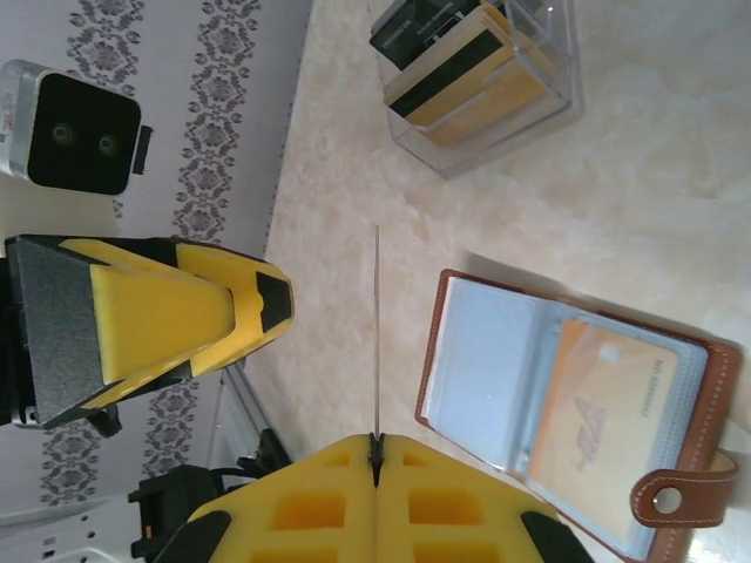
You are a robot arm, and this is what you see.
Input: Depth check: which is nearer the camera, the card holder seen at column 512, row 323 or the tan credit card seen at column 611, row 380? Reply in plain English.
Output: Should be the tan credit card.
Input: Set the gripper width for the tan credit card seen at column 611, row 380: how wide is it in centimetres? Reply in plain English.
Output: It measures about 5.2 cm.
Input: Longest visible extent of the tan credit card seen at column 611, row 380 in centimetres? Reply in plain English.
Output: My estimate is 8.4 cm.
